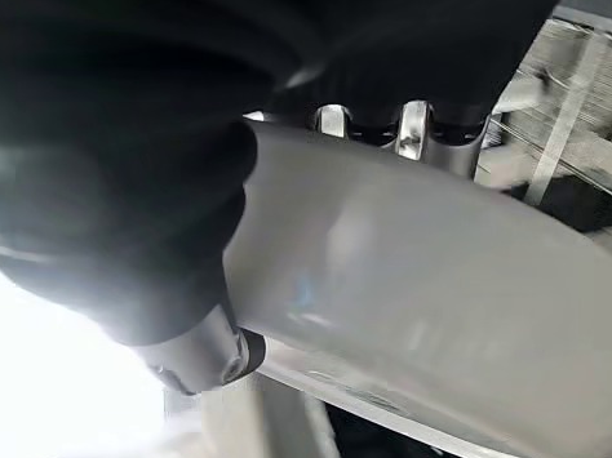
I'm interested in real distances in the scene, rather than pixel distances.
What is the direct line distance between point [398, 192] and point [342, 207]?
1.2 cm
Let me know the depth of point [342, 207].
8.9 cm
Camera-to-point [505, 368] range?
8.8 cm
